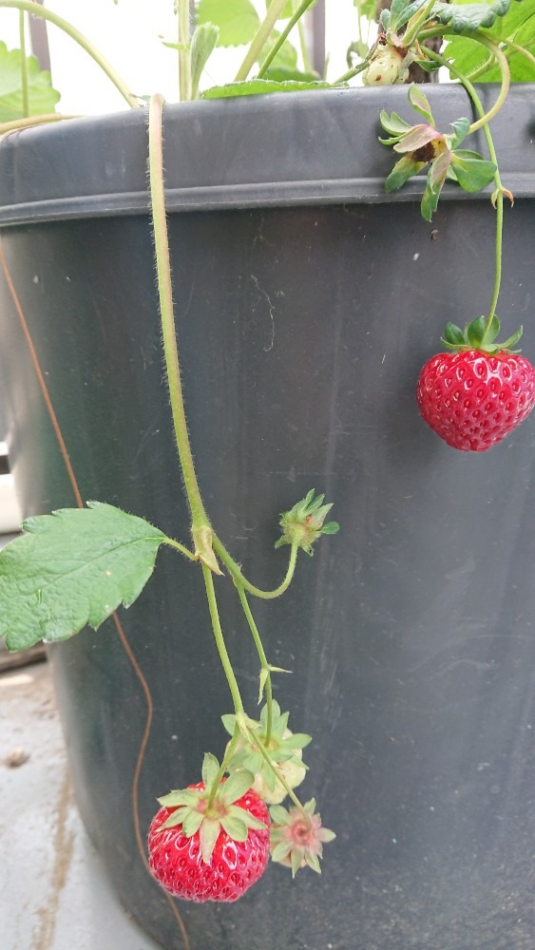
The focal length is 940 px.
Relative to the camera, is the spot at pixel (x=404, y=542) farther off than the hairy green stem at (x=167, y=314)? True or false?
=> true
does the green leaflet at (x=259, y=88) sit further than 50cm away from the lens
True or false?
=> false
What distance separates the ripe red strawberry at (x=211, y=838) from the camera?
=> 23.0cm
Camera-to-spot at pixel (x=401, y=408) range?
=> 24.9cm
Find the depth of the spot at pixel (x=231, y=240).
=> 23.9cm
